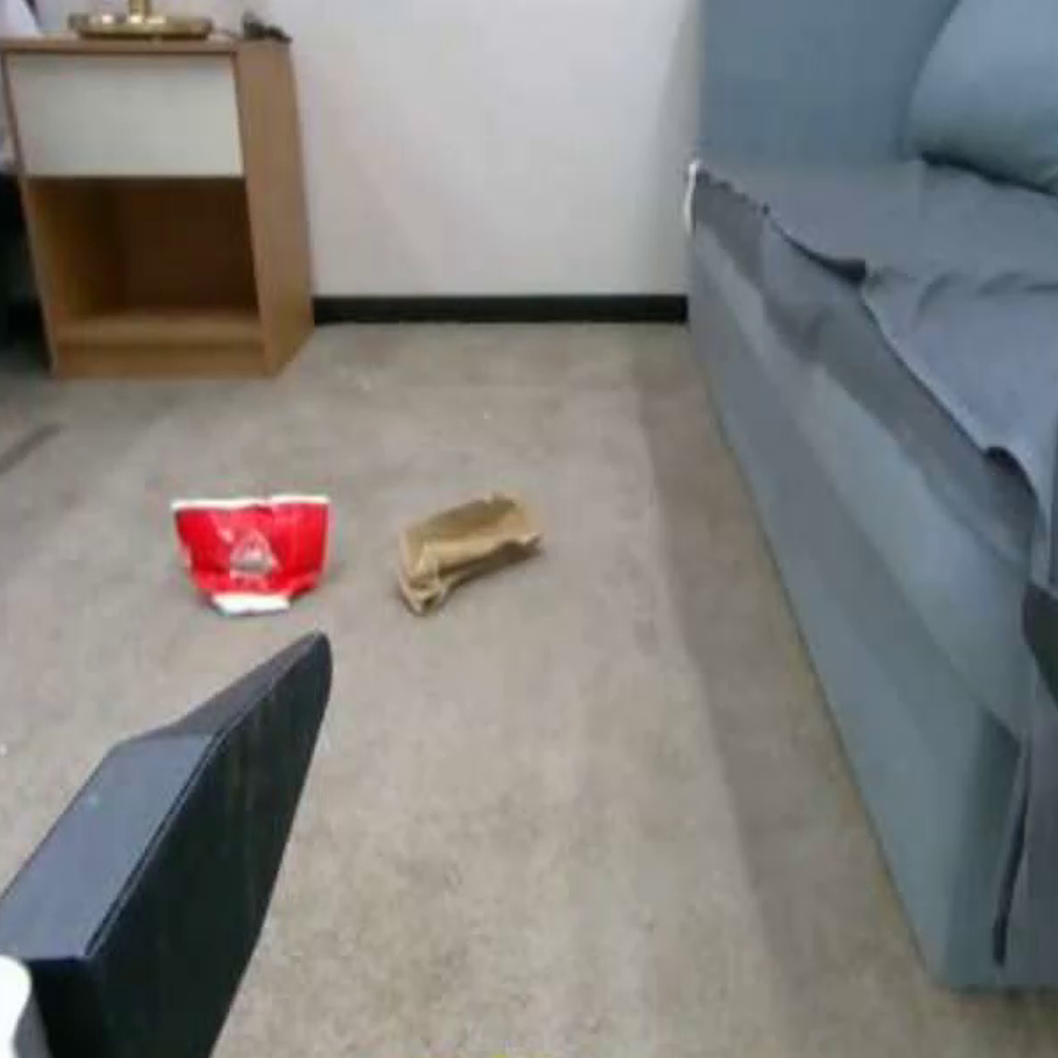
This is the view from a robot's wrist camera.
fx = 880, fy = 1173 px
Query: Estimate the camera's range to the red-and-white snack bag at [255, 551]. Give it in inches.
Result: It's about 38.2 inches away.
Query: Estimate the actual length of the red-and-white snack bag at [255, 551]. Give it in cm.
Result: I'd guess 15.6 centimeters.
